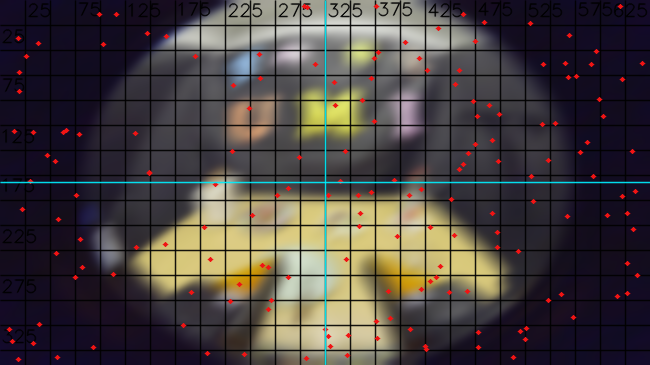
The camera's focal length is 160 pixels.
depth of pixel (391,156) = 94.9 cm
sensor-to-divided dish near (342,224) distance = 55.8 cm
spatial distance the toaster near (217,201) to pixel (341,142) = 74.6 cm
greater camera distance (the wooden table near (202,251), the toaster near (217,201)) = The toaster
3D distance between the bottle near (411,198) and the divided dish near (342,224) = 26.3 cm
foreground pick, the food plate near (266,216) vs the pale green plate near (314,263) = The pale green plate
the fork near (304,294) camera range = 26.1 cm
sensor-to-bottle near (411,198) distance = 50.7 cm
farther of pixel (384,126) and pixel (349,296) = Pixel (384,126)
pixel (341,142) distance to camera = 93.4 cm
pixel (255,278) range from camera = 9.0 cm
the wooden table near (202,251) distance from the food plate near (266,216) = 29.2 cm
